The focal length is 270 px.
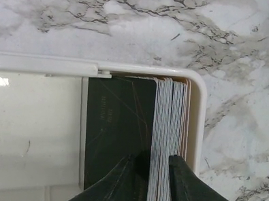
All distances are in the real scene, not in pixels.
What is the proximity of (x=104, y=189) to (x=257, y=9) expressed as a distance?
223 millimetres

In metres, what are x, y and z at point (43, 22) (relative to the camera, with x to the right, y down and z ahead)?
(-0.060, -0.052, 0.190)

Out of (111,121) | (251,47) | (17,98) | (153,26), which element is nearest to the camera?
(111,121)

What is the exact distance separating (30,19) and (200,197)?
162 mm

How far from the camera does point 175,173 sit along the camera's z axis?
11.1 centimetres

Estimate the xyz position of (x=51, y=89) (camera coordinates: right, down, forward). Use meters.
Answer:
(-0.056, -0.007, 0.191)

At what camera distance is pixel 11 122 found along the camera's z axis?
186 millimetres

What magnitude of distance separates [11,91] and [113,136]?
0.075 m

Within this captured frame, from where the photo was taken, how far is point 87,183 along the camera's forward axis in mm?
192

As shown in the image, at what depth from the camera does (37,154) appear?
193mm

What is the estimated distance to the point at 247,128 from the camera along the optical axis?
0.251 meters

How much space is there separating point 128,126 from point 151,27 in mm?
93

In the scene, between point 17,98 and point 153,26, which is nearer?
point 17,98

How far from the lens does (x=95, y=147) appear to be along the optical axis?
179mm

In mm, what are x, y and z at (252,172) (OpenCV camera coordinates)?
(121, 74, 258)

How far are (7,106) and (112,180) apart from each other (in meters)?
0.112

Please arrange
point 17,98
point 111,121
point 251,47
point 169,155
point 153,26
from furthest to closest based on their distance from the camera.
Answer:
point 251,47
point 153,26
point 17,98
point 111,121
point 169,155

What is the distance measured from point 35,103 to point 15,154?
0.038 m

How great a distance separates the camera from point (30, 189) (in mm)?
193

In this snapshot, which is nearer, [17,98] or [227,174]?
[17,98]

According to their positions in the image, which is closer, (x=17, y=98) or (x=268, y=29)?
(x=17, y=98)

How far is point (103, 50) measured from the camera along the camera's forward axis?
0.668ft

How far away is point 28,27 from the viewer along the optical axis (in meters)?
0.188
